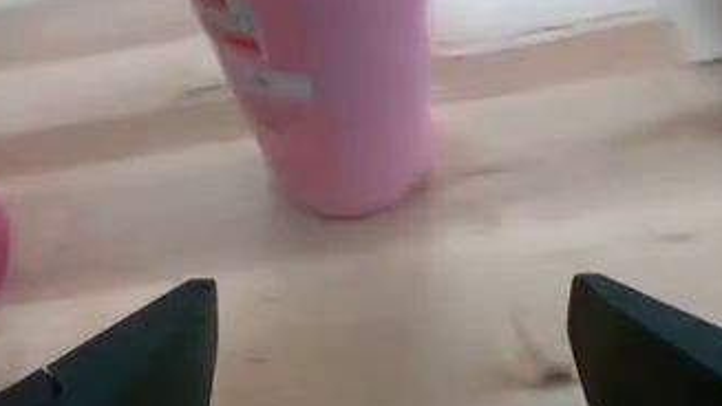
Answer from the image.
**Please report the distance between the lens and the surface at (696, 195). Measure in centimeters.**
It's roughly 20.8 cm from the lens.

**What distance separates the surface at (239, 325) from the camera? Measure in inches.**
That's 8.1 in.

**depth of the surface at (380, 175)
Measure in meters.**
The camera is 0.197 m from the surface at (380, 175).

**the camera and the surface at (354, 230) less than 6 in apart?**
No.

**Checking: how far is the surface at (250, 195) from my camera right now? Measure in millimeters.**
Approximately 223 mm.

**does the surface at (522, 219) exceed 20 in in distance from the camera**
No.

